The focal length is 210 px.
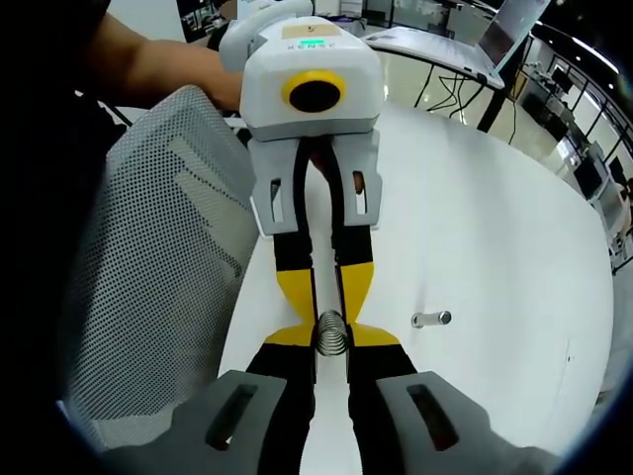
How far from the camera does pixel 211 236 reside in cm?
20.6

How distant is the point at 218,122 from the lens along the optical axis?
0.167 meters

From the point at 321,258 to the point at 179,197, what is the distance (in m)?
0.159

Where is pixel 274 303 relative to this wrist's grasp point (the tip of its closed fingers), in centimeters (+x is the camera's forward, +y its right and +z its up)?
(7.6, -5.5, -0.9)

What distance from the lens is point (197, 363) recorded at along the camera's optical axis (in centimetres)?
17.2

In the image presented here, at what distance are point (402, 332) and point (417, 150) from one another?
268mm

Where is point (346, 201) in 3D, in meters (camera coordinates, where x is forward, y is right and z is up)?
(0.122, 0.013, 0.019)

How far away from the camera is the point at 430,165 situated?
281 millimetres

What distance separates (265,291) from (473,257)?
0.250m

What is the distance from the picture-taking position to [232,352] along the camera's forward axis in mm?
177

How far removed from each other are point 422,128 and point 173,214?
406mm

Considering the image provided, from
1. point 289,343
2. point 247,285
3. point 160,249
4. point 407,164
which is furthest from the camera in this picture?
point 407,164

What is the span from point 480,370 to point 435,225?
193 millimetres

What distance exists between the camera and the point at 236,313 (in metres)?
0.197

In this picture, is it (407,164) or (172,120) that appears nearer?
(172,120)

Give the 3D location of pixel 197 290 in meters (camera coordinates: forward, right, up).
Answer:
(0.187, -0.135, -0.060)

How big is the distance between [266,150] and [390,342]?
122 millimetres

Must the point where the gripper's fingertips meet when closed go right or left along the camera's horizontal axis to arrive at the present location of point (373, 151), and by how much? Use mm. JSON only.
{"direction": "right", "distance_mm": 26}

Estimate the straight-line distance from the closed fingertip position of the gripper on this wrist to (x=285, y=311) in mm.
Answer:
86

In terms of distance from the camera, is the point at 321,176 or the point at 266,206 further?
the point at 321,176

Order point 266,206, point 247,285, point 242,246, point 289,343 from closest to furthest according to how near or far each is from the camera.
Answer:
point 289,343 < point 266,206 < point 247,285 < point 242,246

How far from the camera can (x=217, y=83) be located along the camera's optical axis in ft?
0.460

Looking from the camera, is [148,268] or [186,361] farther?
[186,361]

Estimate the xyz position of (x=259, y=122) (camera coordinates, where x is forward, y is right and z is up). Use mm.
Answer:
(91, -33, 56)

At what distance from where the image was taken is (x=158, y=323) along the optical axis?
137mm

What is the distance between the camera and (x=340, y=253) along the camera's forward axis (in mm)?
121

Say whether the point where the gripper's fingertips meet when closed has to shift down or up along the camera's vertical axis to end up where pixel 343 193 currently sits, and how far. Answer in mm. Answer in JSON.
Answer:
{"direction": "up", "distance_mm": 86}
